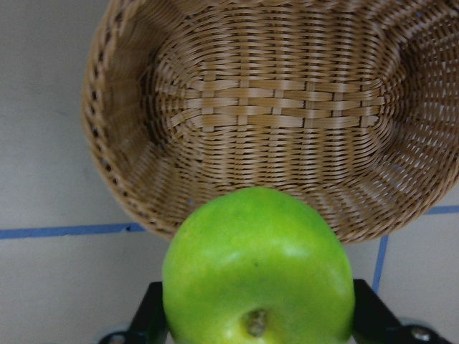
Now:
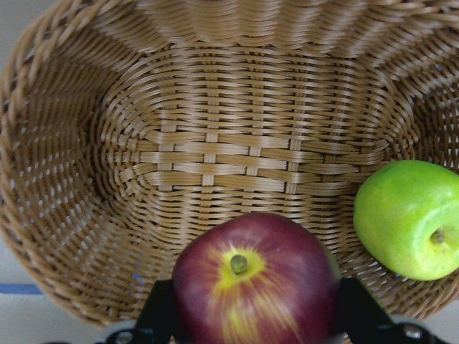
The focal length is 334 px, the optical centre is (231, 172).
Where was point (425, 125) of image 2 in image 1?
[409, 65]
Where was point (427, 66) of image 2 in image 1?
[410, 14]
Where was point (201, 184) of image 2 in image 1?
[237, 124]
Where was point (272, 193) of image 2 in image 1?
[294, 128]
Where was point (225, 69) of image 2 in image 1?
[253, 26]
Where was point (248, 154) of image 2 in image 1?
[273, 96]
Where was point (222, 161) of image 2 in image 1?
[253, 103]
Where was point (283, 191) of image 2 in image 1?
[302, 126]
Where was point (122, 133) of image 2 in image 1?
[172, 84]
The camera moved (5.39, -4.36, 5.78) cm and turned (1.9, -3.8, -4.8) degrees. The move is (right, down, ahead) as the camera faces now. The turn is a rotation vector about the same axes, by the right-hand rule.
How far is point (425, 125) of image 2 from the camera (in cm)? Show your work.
Match in image 1: (409, 65)
Lens distortion: small
With the camera's turn undone = (409, 65) rotated by (-1.9, 3.8, 4.8) degrees = (445, 90)
Shift in y = 90 - 125 = -35 px
Pixels from centre = 90 - 172 = -82 px
Depth = (focal length * move down - pixels from centre * move ahead) / shift = (334 * (-4.36) - (-82) * 5.78) / (-35) = (-1456.24 - (-473.96)) / (-35) = -982.28 / (-35) = 28.1 cm
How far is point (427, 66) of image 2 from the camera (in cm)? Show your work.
Match in image 1: (410, 14)
Lens distortion: small
With the camera's turn undone = (410, 14) rotated by (-1.9, 3.8, 4.8) degrees = (449, 38)
Shift in y = 38 - 66 = -28 px
Pixels from centre = 38 - 172 = -134 px
Depth = (focal length * move down - pixels from centre * move ahead) / shift = (334 * (-4.36) - (-134) * 5.78) / (-28) = (-1456.24 - (-774.52)) / (-28) = -681.72 / (-28) = 24.3 cm
